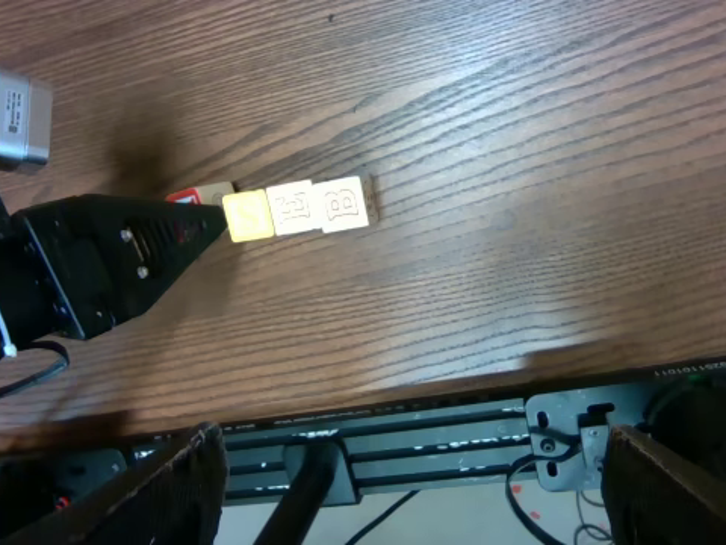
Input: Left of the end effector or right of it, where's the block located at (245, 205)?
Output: left
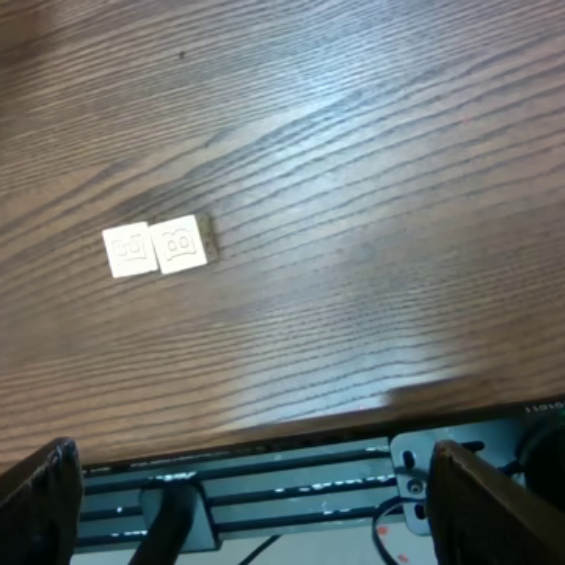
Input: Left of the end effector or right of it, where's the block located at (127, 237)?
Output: left
